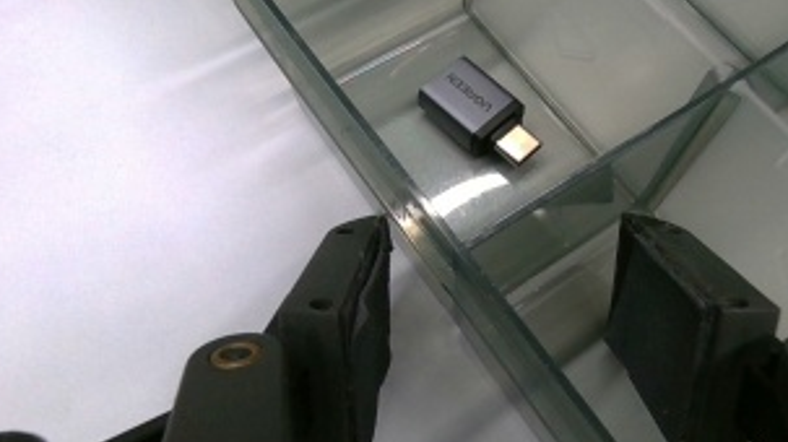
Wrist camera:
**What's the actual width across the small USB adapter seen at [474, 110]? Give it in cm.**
Around 1.4 cm.

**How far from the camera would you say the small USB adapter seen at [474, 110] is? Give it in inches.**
Around 4.6 in.

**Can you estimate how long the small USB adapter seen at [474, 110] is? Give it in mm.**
Around 26 mm.

